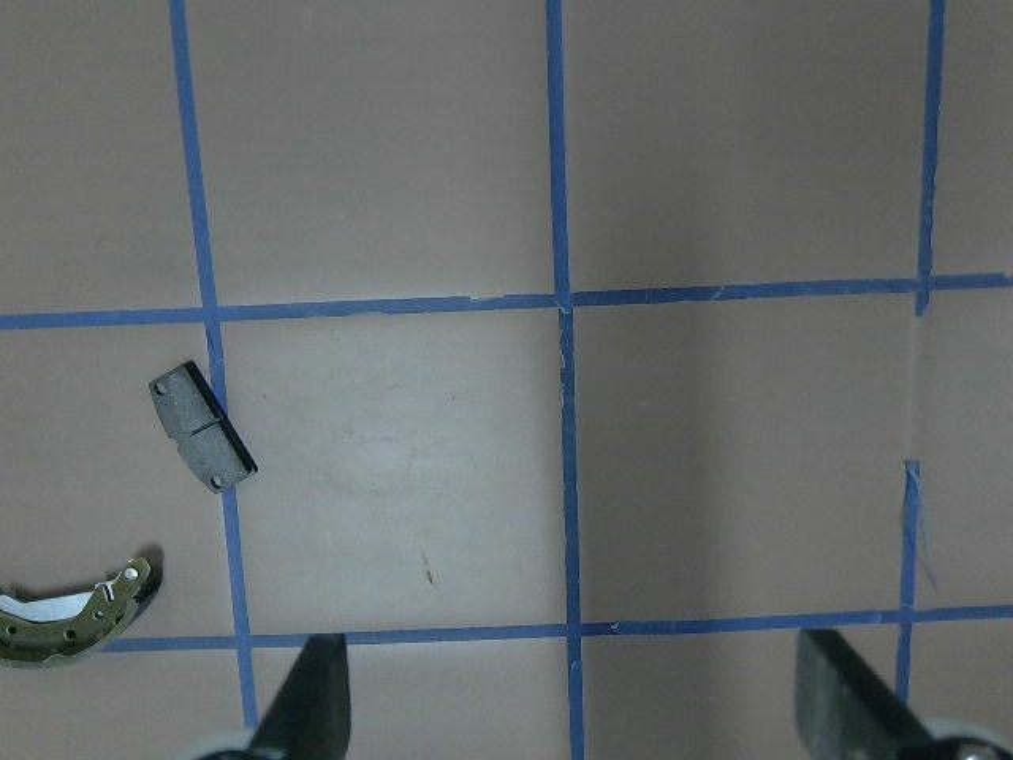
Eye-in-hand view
1. What is the true length of the block at (200, 429), not its size in pixels?
0.089m
2. What's the camera's distance to the block at (200, 429)?
0.502m
3. The block at (200, 429): how wide?
0.041m
4. How far into the scene is the shoe at (72, 619), counting from the camera?
0.513m
5. What's the length of the vector from the block at (200, 429) to the shoe at (72, 619)?
0.165m
